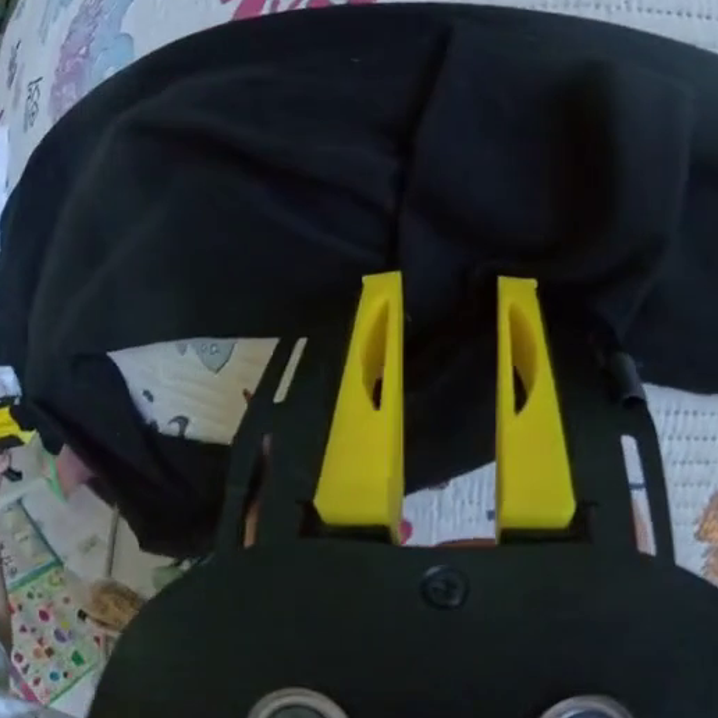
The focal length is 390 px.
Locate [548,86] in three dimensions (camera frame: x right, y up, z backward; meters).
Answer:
(0.068, 0.101, -0.111)

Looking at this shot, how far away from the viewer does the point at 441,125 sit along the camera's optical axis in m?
0.13

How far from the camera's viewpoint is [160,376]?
0.990 ft

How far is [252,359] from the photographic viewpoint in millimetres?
243

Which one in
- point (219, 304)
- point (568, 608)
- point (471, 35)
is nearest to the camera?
point (568, 608)

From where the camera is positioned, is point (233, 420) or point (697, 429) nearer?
point (697, 429)

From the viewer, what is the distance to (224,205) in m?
0.20

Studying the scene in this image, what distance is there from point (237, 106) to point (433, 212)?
0.394 feet

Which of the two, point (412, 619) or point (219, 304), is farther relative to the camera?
point (219, 304)

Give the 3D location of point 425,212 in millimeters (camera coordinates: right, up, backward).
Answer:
(26, 59, -150)

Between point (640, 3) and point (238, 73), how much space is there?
0.20 meters

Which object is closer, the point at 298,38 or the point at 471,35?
the point at 471,35

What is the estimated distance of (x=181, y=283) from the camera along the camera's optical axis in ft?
0.77

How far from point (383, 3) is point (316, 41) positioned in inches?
1.46

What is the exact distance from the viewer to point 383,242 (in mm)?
166

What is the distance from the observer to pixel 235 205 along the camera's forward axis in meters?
0.19

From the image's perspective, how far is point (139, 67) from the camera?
203mm

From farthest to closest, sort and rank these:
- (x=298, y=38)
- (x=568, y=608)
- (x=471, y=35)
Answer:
(x=298, y=38), (x=471, y=35), (x=568, y=608)

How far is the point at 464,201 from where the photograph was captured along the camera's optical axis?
0.14 m

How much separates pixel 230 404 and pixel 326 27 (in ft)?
0.76

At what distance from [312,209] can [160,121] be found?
12.1 centimetres

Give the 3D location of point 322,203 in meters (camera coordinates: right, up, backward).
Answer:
(-0.019, 0.070, -0.173)

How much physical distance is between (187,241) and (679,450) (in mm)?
286
